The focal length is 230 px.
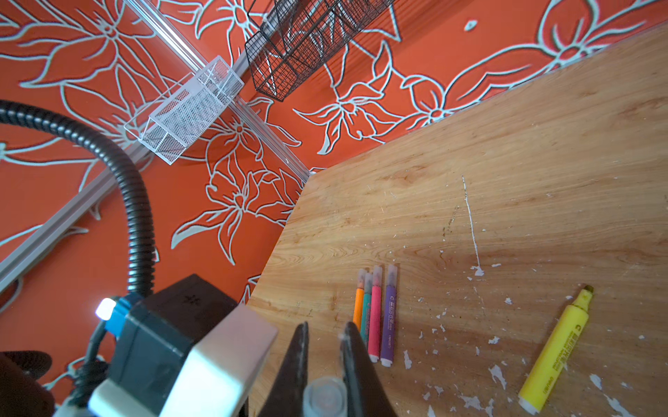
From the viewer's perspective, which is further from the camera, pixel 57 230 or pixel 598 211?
pixel 57 230

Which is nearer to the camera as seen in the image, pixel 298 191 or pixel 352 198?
pixel 352 198

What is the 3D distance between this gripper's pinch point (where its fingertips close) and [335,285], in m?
0.381

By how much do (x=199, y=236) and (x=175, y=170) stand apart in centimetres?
17.9

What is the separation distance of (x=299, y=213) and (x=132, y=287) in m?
0.661

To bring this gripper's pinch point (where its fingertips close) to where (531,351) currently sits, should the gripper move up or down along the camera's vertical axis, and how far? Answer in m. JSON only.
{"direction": "down", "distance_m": 0.088}

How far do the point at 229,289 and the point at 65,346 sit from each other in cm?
31.3

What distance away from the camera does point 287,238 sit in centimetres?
71.2

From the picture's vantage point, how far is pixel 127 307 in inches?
3.62

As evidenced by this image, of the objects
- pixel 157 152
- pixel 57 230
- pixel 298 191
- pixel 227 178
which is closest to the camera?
pixel 57 230

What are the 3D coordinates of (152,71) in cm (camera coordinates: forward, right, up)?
(63.6, -47.2, 33.3)

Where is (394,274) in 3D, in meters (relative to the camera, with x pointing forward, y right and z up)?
(0.376, 0.109, -0.110)

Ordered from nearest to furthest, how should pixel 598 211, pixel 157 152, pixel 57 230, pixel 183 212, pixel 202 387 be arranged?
pixel 202 387 < pixel 598 211 < pixel 57 230 < pixel 157 152 < pixel 183 212

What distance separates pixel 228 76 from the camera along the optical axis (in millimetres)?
615

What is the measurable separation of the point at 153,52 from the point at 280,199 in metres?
0.530

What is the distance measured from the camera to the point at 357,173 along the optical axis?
669 mm

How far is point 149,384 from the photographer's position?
76 millimetres

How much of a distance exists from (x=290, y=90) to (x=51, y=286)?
0.601 meters

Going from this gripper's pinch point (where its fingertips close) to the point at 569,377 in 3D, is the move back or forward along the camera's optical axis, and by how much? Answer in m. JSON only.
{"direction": "forward", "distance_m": 0.111}

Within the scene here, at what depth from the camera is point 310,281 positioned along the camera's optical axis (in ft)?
1.704

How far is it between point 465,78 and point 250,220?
67.1 centimetres

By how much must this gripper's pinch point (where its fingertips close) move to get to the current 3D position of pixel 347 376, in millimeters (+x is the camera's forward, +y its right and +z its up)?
(-29, 7, 4)

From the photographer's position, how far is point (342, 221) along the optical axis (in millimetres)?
577

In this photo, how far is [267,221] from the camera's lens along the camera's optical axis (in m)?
0.794

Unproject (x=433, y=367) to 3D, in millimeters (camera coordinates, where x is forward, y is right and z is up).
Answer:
(274, 126, -182)

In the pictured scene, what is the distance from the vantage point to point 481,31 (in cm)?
44.0
